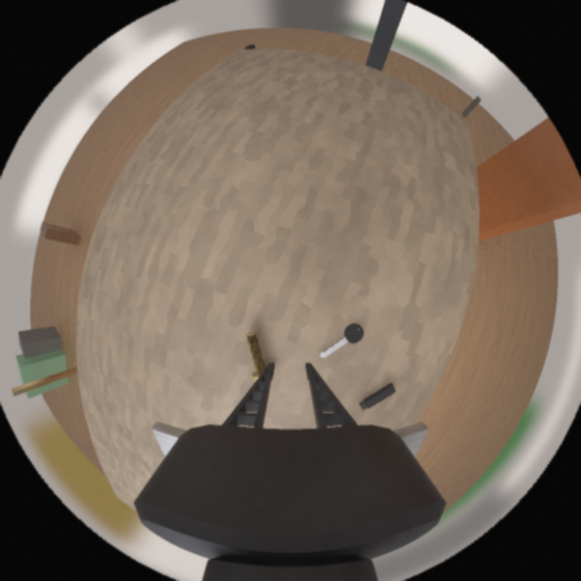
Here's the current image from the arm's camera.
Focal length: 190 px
Question: Work out how far the bolt @ (x=255, y=355) is from the camera's viewpoint.
Answer: The bolt @ (x=255, y=355) sits about 191 millimetres away.

Question: In this picture, how far from the camera is the point at (x=437, y=340)?
Answer: Looks like 203 millimetres.

Question: Depth estimate for the point at (x=274, y=391), please.
Answer: About 207 millimetres.

